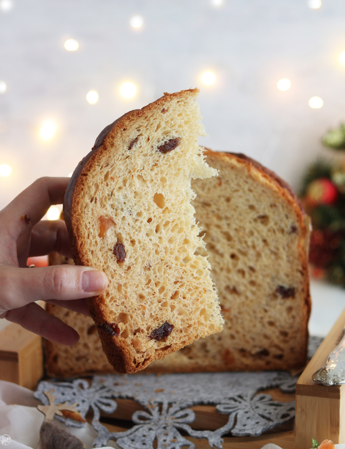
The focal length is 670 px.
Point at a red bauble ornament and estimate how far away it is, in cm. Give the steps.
Position in the image: (321, 192)
Edge pixels: (306, 194), (337, 190)
Span in pixels = √((337 - 306)² + (194 - 190)²) = 31 px
Actual span ≈ 4.0 cm
Depth = focal length × actual span / span in pixels = 670 × 4.0 / 31 = 86.5 cm
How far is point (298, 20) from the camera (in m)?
0.838
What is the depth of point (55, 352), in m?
0.548
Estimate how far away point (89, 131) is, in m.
0.780
